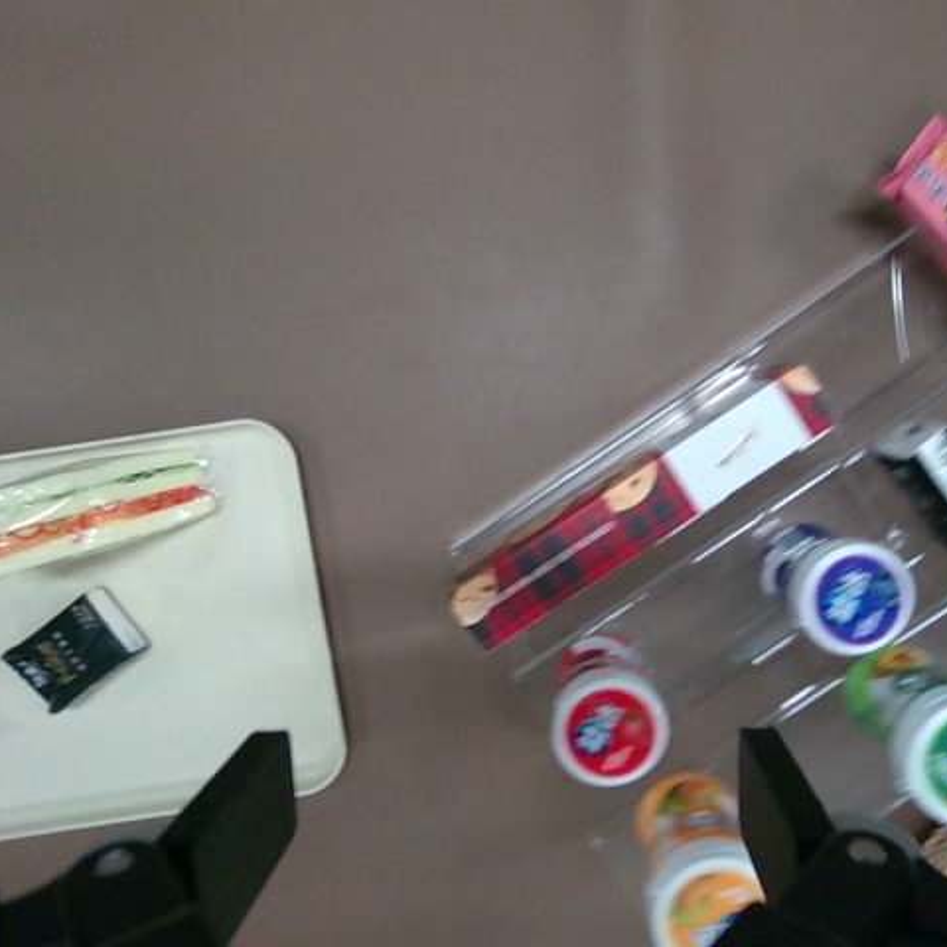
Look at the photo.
**Question:** Where does the sandwich seen at (x=79, y=513) sit laterally compared with the fingertips in centimeters?
**Answer:** 29.1 cm left to line up with the sandwich seen at (x=79, y=513).

**Question:** In this picture, the tray seen at (x=296, y=654) is left of the gripper or right?
**Answer:** Left for the tray seen at (x=296, y=654).

**Question:** How far ahead of your fingertips is the tray seen at (x=296, y=654), counting only the way the gripper faces in centimeters?
**Answer:** Roughly 36.5 cm ahead of the tips.

**Question:** Robot, how far forward along the gripper's axis is the sandwich seen at (x=79, y=513) from your fingertips in centimeters?
**Answer:** The sandwich seen at (x=79, y=513): 30.4 cm.

